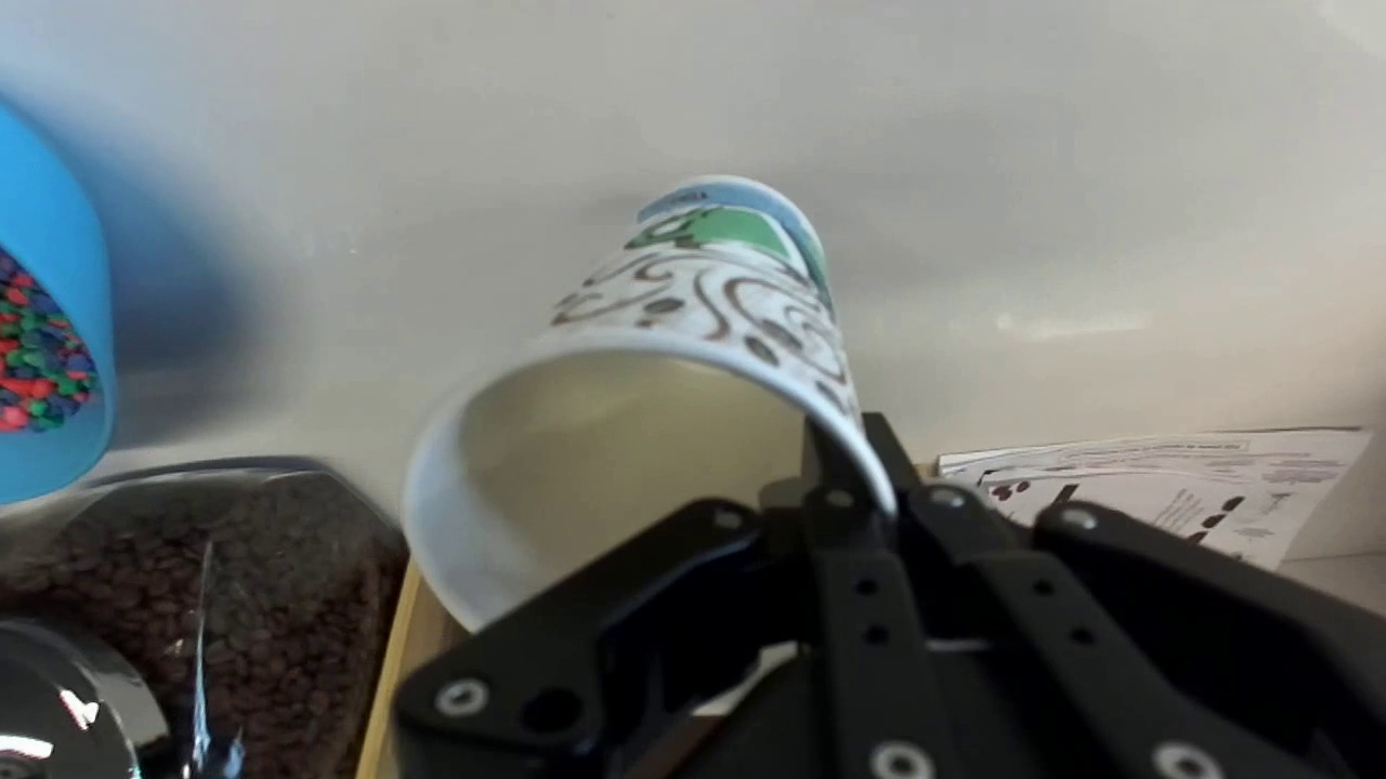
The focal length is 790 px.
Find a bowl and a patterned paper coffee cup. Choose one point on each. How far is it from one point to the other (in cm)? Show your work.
Bowl: at (70, 228), depth ≈ 23.8 cm
Patterned paper coffee cup: at (709, 286), depth ≈ 14.2 cm
Offset across the image ≈ 19.2 cm
Depth offset = 23.8 - 14.2 = 9.6 cm
Straight-line distance = √(offset across the image² + depth offset²) = √(19.2² + 9.6²) = 21.5 cm
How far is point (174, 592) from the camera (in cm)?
28.7
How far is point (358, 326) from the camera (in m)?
0.314
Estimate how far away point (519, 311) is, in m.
0.311
